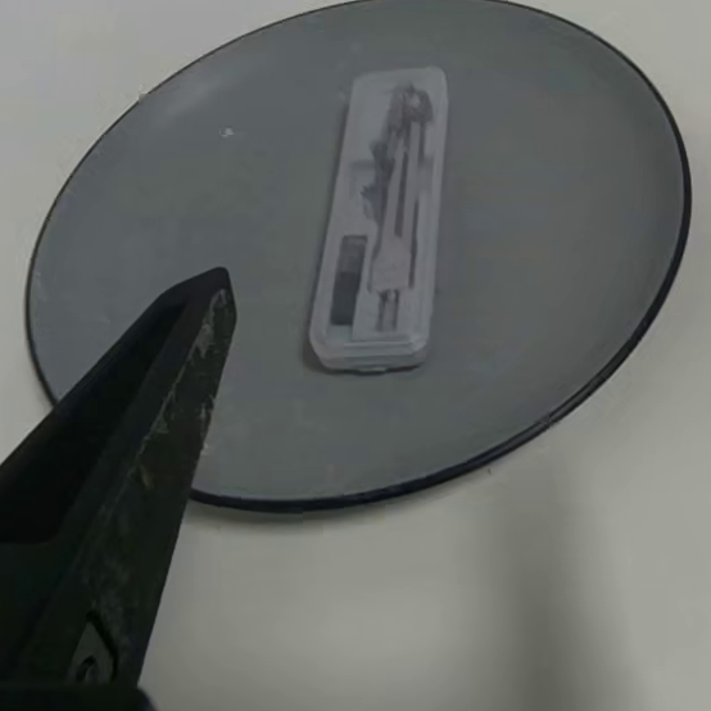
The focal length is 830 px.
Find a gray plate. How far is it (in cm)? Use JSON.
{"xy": [544, 231], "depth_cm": 27.4}
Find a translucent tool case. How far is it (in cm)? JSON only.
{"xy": [381, 220], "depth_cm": 28.8}
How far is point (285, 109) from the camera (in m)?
0.331
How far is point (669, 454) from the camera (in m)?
0.231
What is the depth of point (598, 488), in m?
0.228
